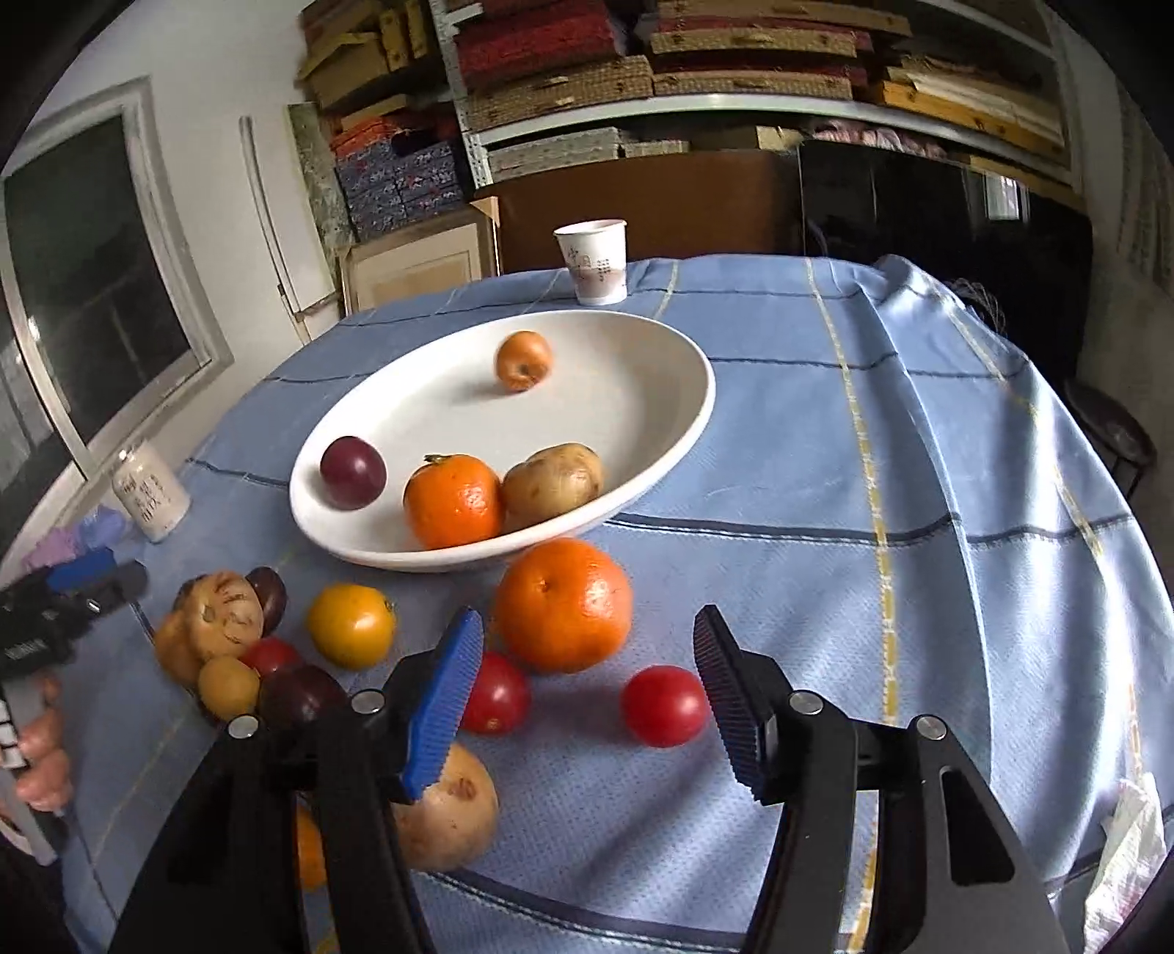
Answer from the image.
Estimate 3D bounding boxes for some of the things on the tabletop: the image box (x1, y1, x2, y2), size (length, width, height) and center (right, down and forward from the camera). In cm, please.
yellow tomato: [306, 584, 396, 671], [3.6, 2.7, 3.4], [-9.4, 6.4, 16.2] cm

